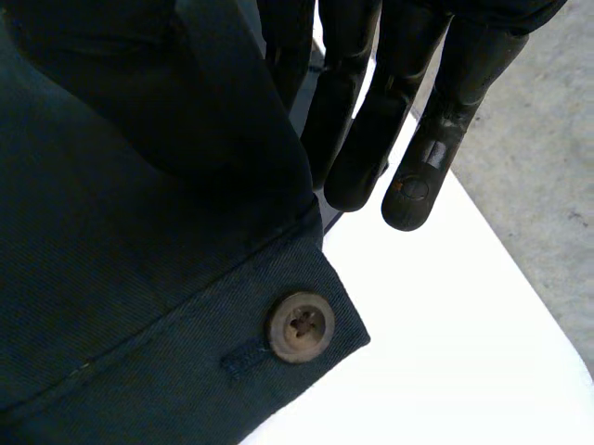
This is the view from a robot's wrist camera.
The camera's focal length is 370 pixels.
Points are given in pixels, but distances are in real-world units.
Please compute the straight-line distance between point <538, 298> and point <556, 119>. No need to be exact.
It comes to 11 inches.
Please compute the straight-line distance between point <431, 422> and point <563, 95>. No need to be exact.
It comes to 19 inches.
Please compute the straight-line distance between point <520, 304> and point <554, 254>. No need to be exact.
It comes to 4 inches.
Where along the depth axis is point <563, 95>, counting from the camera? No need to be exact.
Around 20 inches.
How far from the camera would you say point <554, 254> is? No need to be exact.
Looks like 22 inches.
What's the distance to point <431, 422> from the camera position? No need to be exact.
About 15 inches.
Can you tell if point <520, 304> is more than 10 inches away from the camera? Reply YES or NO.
YES
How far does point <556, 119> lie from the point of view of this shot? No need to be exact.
Around 20 inches.
